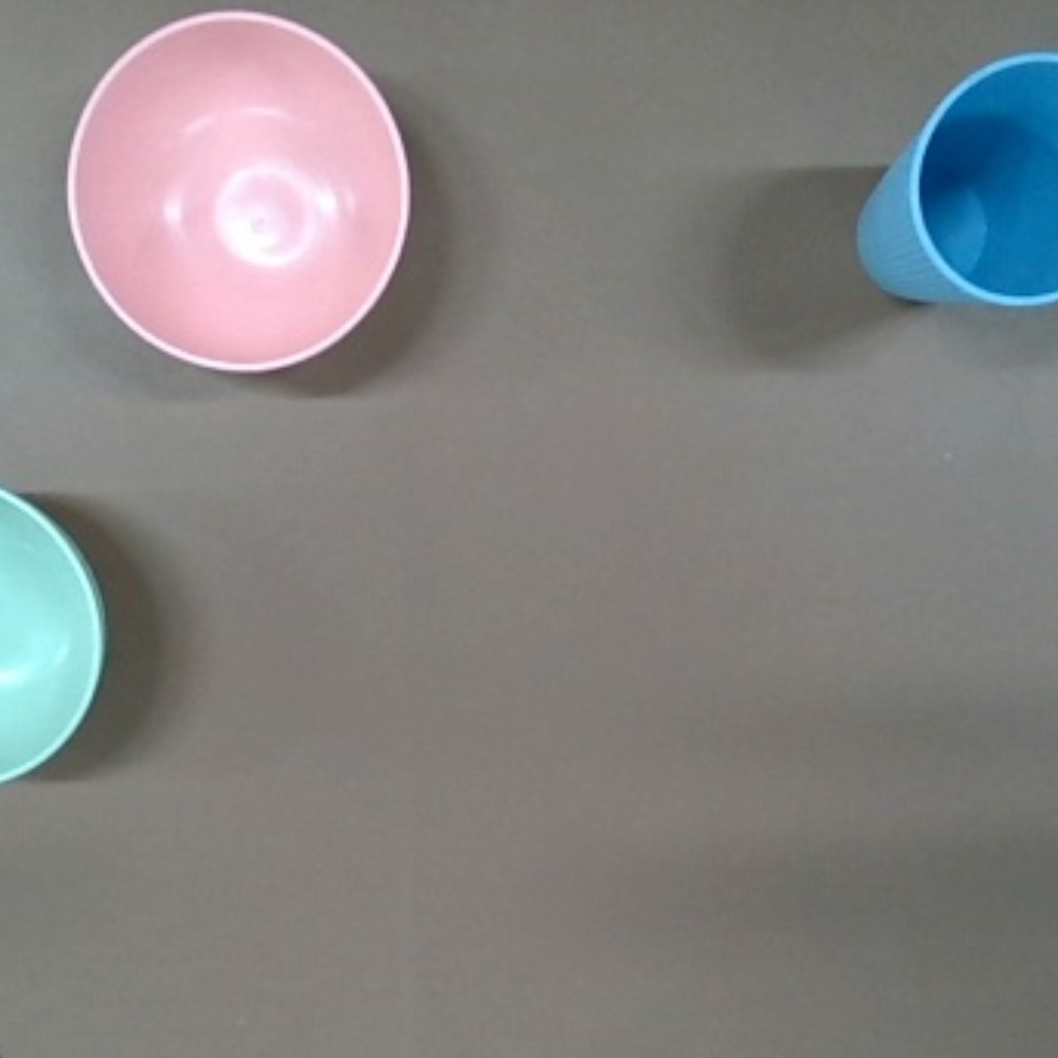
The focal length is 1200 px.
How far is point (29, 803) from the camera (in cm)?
57.3
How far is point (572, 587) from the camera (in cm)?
54.4
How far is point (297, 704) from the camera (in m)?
0.559
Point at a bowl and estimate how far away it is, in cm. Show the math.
Pixel: (235, 158)
Endpoints: (113, 65), (362, 314)
Apparent size = √((362 - 113)² + (314 - 65)²) = 352 px
True size ≈ 13.6 cm
Distance = focal length × true size / apparent size = 1200 × 13.6 / 352 = 46.4 cm
